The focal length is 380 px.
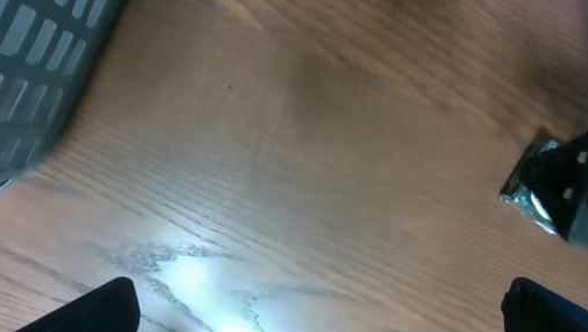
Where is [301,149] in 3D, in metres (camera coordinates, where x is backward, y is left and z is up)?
(-0.324, -0.007, 0.014)

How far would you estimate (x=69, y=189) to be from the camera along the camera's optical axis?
31.3cm

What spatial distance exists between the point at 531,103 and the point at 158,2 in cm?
33.8

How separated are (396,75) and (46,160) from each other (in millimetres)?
296

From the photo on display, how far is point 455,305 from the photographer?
1.110ft

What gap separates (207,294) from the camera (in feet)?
1.061

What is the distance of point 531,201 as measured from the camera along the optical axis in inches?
12.40

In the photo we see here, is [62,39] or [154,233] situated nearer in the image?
[62,39]

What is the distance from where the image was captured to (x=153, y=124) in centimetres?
31.6

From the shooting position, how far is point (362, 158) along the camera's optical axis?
12.90 inches

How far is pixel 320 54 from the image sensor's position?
1.056 feet

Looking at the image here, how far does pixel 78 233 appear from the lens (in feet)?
1.034

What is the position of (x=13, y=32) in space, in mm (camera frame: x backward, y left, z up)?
(-189, 135, 64)

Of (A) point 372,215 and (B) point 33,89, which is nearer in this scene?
(B) point 33,89

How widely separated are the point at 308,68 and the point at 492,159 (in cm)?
18.7

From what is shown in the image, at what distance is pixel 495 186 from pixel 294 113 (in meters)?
0.195

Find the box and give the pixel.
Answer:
(529, 189)

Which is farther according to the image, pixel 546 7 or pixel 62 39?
pixel 546 7
